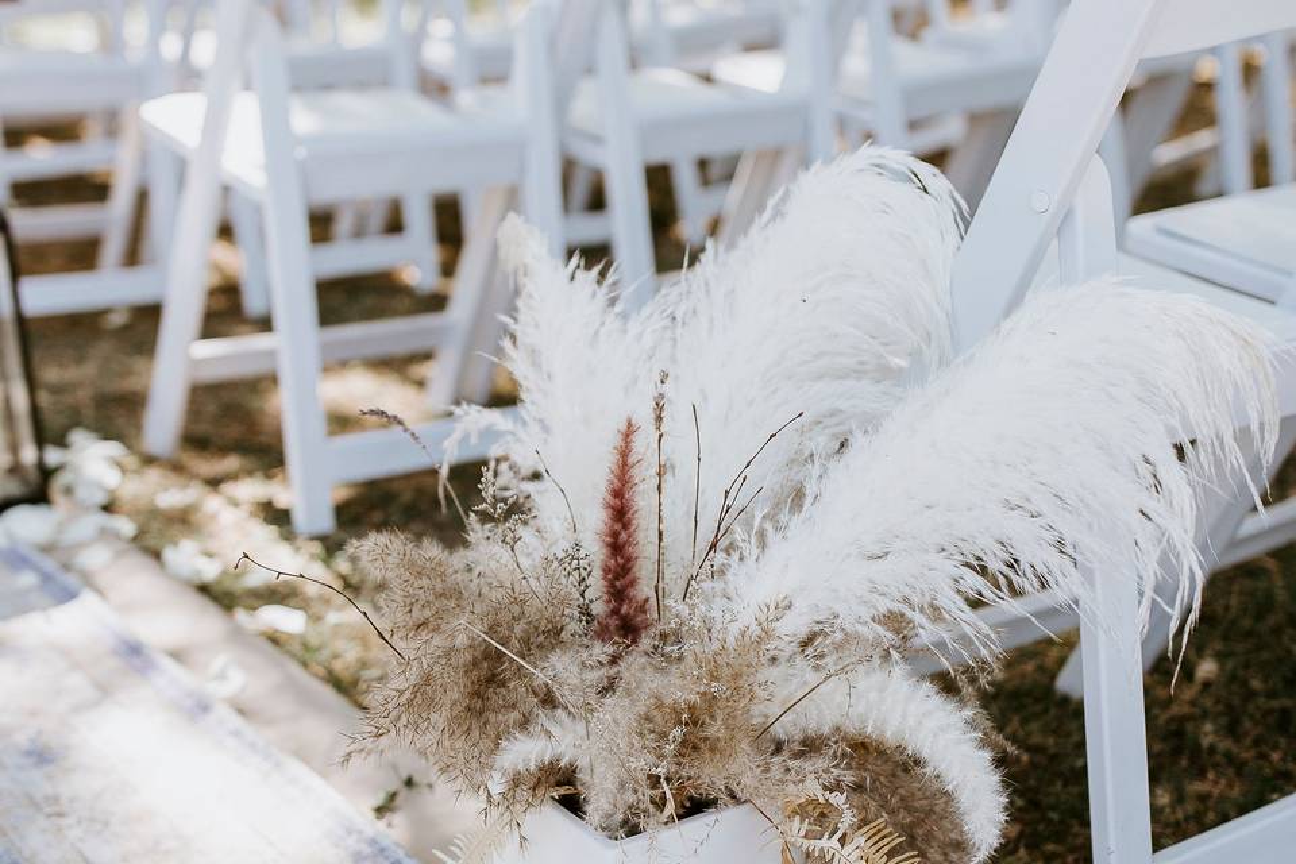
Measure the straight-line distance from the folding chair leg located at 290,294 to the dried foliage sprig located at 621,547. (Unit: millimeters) approx. 1409 millimeters
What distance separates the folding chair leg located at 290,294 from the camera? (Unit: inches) approx. 124.9 inches
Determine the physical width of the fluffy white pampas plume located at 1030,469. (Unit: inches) approx. 8.7 inches
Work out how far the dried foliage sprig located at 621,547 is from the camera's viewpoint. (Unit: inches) approx. 73.2 inches
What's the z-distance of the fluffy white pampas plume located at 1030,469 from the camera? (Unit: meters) approx. 1.760 meters
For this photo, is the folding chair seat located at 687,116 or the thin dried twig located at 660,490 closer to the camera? the thin dried twig
